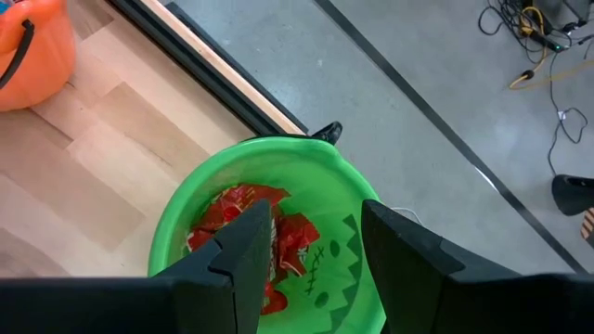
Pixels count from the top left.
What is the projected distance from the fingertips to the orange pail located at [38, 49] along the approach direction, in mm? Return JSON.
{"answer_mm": 124}

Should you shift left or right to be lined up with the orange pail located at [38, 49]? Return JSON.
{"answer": "left"}

